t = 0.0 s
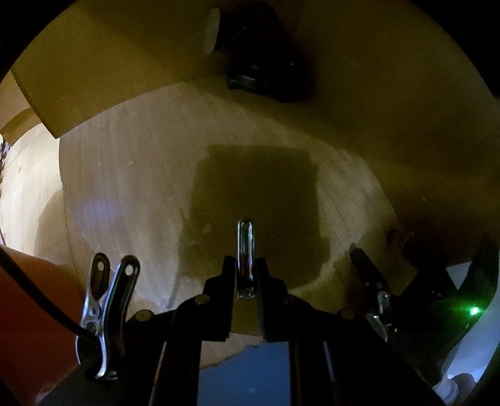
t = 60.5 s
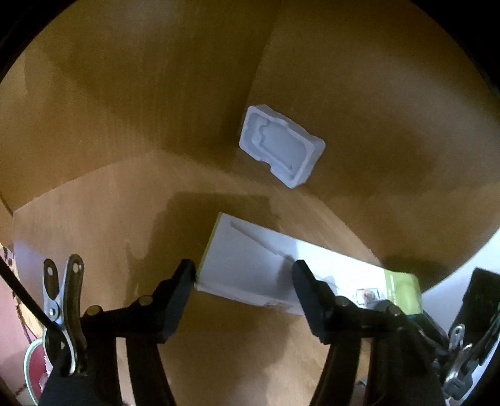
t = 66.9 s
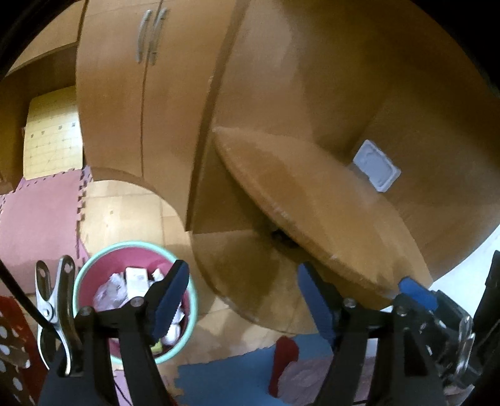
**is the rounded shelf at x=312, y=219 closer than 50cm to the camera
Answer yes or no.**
yes

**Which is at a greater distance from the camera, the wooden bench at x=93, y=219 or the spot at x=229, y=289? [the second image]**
wooden bench at x=93, y=219

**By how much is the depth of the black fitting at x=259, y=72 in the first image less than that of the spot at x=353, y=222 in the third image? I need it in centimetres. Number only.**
6.4

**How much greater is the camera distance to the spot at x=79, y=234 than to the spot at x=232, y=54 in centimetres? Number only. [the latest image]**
31.5

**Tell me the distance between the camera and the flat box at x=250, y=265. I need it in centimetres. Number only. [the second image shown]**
12.8

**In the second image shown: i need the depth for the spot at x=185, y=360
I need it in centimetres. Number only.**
9.9

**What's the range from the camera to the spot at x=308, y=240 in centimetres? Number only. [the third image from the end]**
16.9

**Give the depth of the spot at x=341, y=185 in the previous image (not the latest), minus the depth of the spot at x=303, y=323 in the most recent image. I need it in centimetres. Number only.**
-24.7

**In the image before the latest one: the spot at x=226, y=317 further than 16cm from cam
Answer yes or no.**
no

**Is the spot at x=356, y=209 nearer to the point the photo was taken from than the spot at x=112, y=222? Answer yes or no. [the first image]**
no

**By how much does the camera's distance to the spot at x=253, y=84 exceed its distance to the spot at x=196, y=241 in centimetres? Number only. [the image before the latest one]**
8.4

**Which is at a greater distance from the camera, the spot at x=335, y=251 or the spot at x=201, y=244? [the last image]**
spot at x=201, y=244

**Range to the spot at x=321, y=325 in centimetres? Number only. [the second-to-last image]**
6.8

